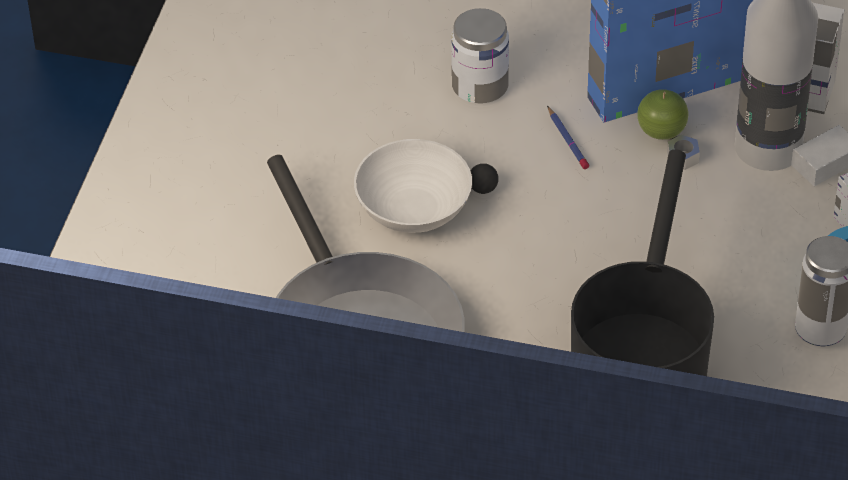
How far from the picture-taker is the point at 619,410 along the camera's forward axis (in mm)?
3033

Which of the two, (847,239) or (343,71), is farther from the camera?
(343,71)

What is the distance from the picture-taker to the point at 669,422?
9.932 feet

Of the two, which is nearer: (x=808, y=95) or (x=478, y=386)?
(x=478, y=386)

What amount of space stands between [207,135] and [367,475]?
688mm

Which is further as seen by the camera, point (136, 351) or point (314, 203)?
point (314, 203)

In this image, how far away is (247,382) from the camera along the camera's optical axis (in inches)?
124.35

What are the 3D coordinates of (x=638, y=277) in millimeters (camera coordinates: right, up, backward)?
(260, -45, -3474)

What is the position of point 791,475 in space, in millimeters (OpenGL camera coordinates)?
(390, -250, -3042)

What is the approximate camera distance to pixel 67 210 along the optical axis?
4.930 metres

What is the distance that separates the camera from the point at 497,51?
12.169ft

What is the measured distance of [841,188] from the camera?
357.9 centimetres

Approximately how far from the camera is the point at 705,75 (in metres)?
3.760

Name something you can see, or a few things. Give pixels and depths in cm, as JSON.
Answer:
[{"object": "bowl", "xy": [413, 185], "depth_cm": 367.1}, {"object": "jar", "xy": [823, 292], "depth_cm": 340.8}]

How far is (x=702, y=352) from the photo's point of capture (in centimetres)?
337.6

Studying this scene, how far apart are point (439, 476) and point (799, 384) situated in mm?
510

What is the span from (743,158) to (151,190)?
0.763 meters

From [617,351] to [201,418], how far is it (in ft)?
1.810
